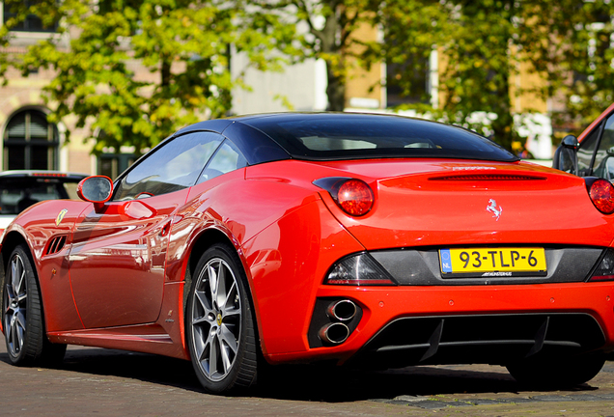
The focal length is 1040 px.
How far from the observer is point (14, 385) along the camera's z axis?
226 inches

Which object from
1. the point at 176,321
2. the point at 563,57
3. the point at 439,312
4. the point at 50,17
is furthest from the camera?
the point at 563,57

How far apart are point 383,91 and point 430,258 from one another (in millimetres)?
26483

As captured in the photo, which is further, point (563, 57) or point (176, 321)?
point (563, 57)

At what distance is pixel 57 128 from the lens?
3038 cm

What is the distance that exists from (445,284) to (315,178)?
0.73 meters

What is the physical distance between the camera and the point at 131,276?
568cm

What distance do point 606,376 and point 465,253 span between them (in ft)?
7.11

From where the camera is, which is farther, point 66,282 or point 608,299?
point 66,282

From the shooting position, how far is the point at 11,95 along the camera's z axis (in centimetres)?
2984

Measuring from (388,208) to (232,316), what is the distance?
99cm

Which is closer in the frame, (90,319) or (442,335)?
(442,335)

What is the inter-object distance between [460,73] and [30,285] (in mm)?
16398

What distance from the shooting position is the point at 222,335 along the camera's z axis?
493 centimetres

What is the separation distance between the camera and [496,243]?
4.46 m

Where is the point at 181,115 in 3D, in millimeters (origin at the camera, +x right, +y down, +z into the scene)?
(-2493, -1858, 20734)

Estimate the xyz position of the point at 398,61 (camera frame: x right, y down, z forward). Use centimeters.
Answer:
(196, -317, 2236)

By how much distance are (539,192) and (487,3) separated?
1828 cm

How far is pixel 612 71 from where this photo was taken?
23.1 meters

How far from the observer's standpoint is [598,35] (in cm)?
2408

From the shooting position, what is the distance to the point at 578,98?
26.4m

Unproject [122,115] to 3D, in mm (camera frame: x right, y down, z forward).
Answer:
(-3492, -1760, 19641)

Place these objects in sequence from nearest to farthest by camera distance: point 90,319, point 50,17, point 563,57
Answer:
1. point 90,319
2. point 50,17
3. point 563,57
